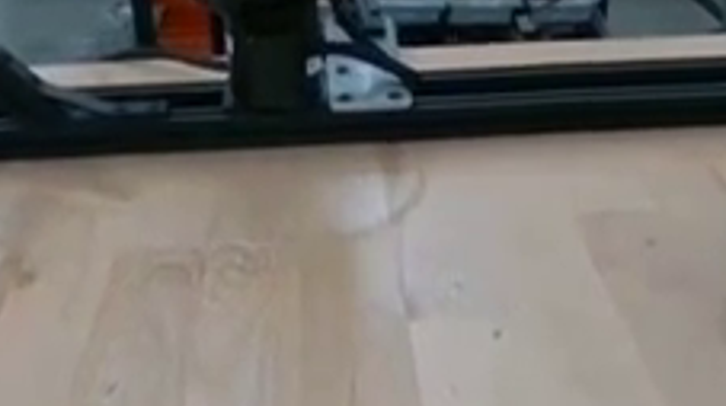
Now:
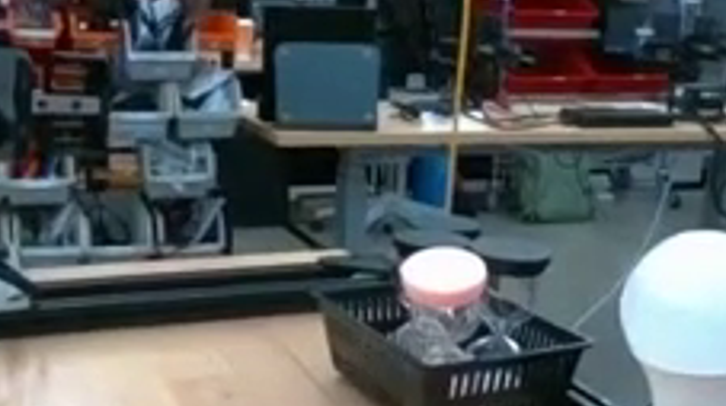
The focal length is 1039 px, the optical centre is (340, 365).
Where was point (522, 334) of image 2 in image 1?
out of view
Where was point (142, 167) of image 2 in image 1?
out of view
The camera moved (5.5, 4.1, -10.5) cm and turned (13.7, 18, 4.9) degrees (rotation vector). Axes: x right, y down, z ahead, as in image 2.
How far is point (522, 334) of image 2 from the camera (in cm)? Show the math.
In image 1: out of view, so can't triangulate
Depth ≈ 61.4 cm
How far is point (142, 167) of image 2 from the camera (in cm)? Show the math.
In image 1: out of view, so can't triangulate
Depth ≈ 237.0 cm
